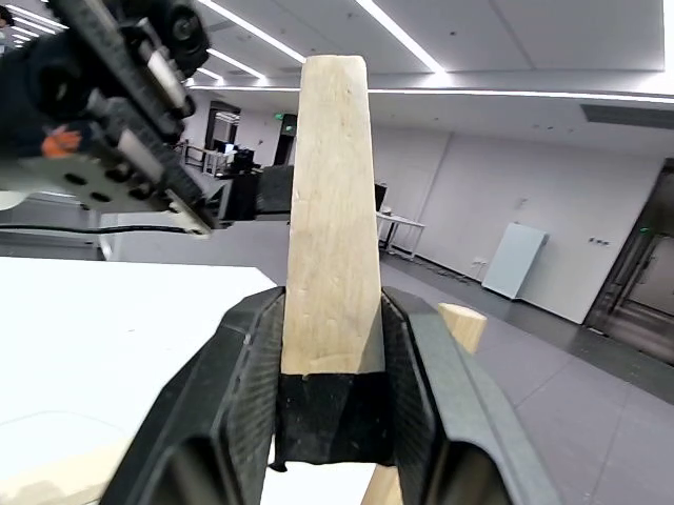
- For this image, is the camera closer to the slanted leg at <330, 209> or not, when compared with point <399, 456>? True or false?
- False
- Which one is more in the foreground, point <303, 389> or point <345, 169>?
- Point <303, 389>
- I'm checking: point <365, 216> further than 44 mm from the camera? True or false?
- True
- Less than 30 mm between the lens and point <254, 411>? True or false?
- False
